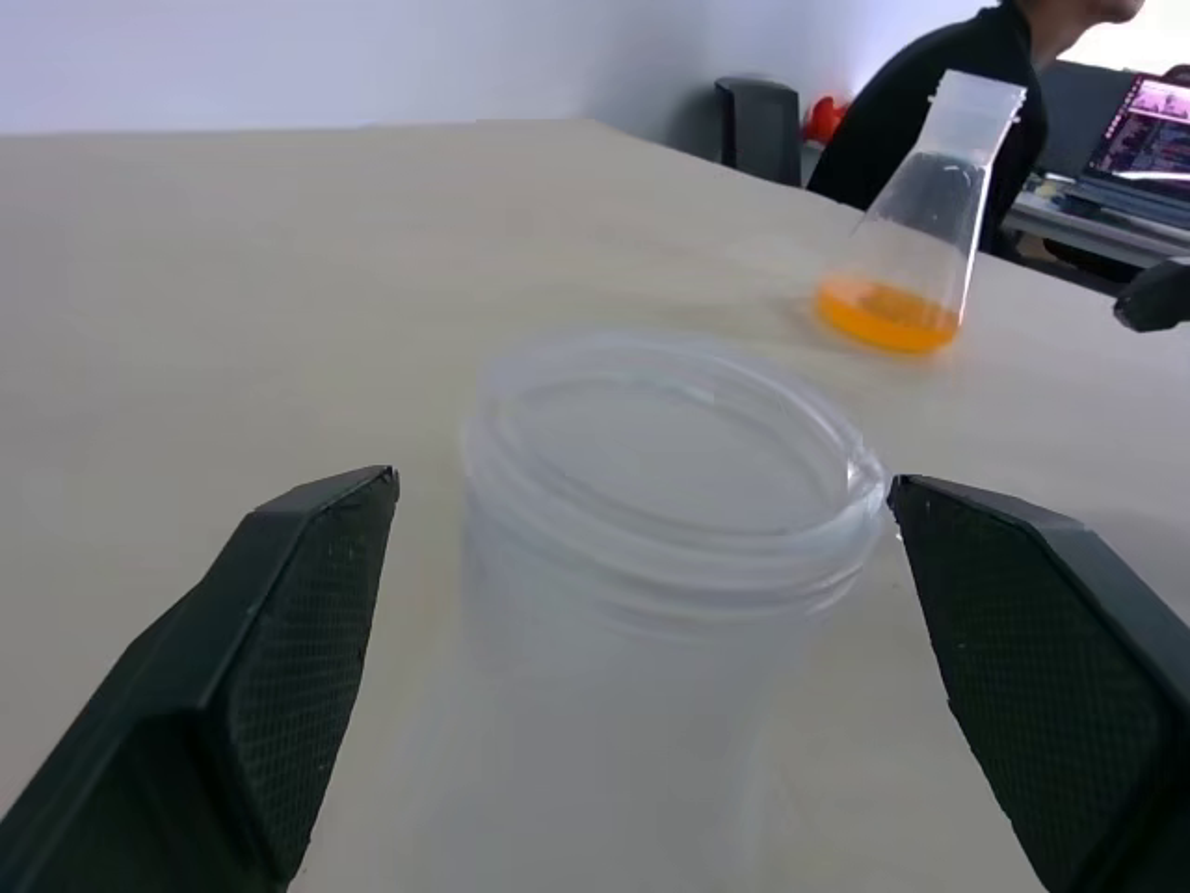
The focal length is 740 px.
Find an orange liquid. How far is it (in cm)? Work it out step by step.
Position in the image: (889, 317)
Opposite edges: (816, 296), (954, 336)
Size in pixels = sqrt((954 - 816)^2 + (336 - 296)^2) = 144 px
Real size ≈ 8.7 cm
Distance from the camera = focal length * real size / size in pixels = 740 * 8.7 / 144 = 44.7 cm
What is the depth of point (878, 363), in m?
0.445
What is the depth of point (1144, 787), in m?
0.058
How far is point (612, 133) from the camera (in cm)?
93.8
